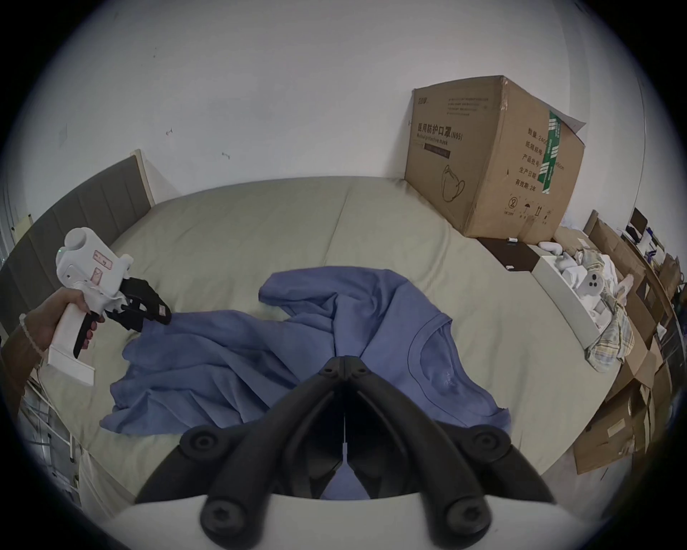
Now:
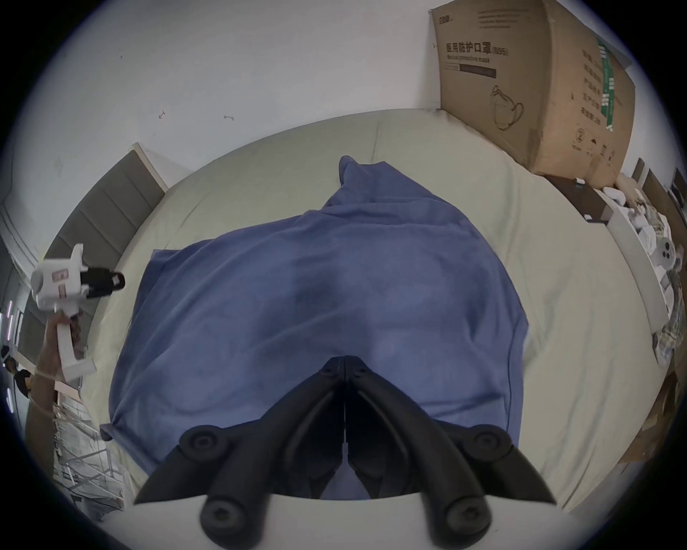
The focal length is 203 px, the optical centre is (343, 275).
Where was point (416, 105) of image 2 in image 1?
[383, 174]
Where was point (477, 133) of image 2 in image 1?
[427, 204]
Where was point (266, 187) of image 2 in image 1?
[252, 230]
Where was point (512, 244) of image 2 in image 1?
[429, 288]
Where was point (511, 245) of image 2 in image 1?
[428, 289]
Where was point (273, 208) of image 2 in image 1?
[258, 248]
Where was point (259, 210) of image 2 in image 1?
[247, 247]
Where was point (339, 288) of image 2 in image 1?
[304, 306]
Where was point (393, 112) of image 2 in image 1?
[363, 180]
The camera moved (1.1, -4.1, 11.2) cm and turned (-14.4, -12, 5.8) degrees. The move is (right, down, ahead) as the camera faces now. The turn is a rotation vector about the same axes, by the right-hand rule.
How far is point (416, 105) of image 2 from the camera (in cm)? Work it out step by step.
Same point in image 1: (383, 174)
Lens distortion: too large to triangulate
Estimated depth ≈ 63.7 cm
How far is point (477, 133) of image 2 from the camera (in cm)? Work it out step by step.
Same point in image 1: (427, 204)
Lens distortion: too large to triangulate
Estimated depth ≈ 42.5 cm
